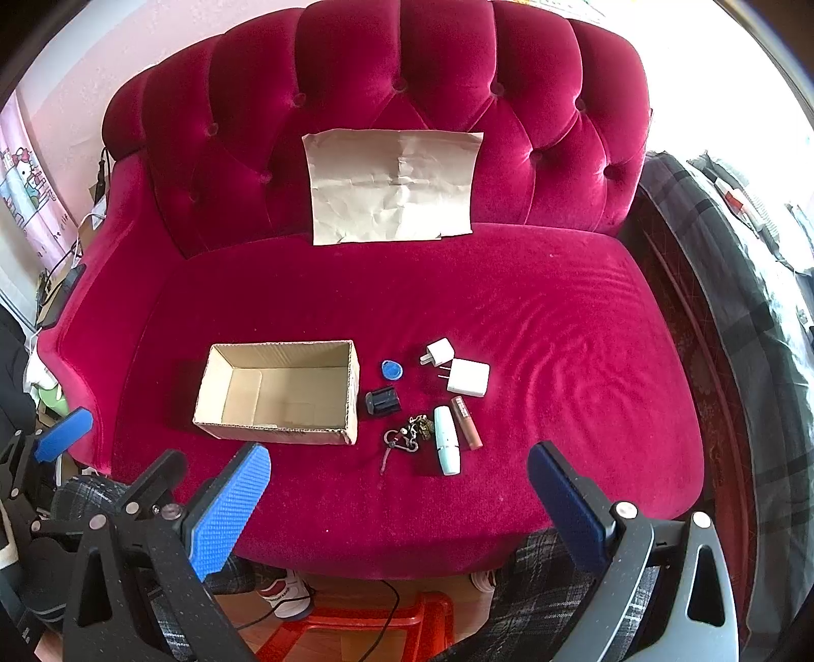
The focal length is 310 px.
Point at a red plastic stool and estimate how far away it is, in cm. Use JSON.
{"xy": [428, 622], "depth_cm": 44.0}
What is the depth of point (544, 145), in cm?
45.0
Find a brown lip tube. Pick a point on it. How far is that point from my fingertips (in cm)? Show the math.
Where the fingertips would meet: pixel (404, 439), depth ≈ 12.9 cm
Brown lip tube: pixel (459, 408), depth ≈ 38.7 cm
Forward = object depth − fingertip depth = 38.7 − 12.9 = 25.8 cm
Right of the fingertips ≈ 7.2 cm
Down from the fingertips ≈ 3.2 cm
Total distance = √(forward² + right² + down²) = √(25.8² + 7.2² + 3.2²) = 27.0 cm
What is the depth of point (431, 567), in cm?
32.9
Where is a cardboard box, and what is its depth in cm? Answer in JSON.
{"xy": [261, 391], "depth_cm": 41.6}
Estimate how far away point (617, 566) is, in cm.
4.7
